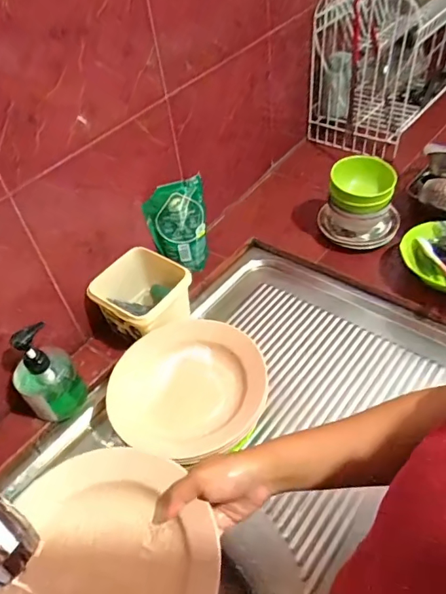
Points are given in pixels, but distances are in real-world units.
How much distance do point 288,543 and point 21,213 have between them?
0.525 meters

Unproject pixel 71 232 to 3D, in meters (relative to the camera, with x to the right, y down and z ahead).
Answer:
(-0.216, -0.092, 0.658)

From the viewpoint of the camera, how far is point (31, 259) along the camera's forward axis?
618mm

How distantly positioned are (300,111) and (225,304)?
51.5cm

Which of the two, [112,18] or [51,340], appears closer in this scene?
[112,18]

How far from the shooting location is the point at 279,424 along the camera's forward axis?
0.691 metres

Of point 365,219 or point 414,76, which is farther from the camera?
point 414,76

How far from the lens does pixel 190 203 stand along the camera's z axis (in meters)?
0.772

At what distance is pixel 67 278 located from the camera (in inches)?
26.45

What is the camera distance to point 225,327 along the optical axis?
691 mm

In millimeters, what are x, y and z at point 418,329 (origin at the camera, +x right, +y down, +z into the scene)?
(314, 53, 733)

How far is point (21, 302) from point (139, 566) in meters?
0.370

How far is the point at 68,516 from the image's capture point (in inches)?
17.72

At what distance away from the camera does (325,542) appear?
1.810 feet

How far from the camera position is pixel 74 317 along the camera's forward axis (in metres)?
0.705

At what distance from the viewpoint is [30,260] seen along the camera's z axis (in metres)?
0.617

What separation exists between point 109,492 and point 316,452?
211mm

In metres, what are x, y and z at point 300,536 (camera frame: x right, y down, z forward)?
(0.095, 0.292, 0.559)

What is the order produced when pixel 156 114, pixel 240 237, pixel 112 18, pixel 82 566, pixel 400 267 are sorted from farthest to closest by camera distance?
pixel 240 237
pixel 400 267
pixel 156 114
pixel 112 18
pixel 82 566

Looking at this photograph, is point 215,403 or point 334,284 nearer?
point 215,403

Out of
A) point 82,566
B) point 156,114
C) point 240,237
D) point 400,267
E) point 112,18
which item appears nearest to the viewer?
point 82,566

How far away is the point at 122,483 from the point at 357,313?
1.576ft

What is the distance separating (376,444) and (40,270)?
0.479 metres
